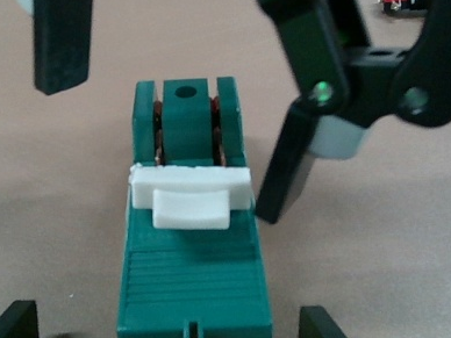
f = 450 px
Question: how to center the jaws on the ribbed dark-green switch at [192, 246]? left or right, up or down, how much
Answer in cm. Number only. Count left and down as positive.
Answer: -0.9, -3.6

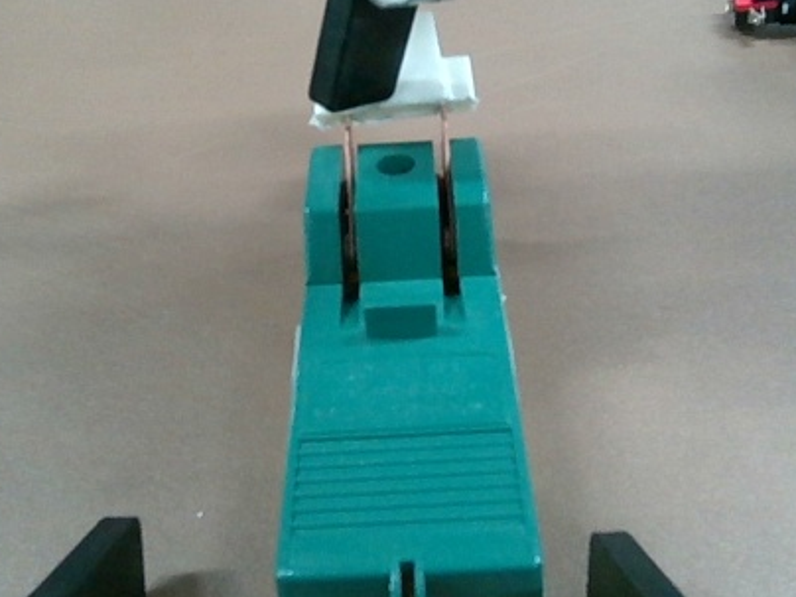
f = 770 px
Question: how to center the jaws on the white lever at [440, 93]? left or right, up or down, how much
Answer in cm. Number only. Count left and down as positive.
Answer: -1.6, -10.6

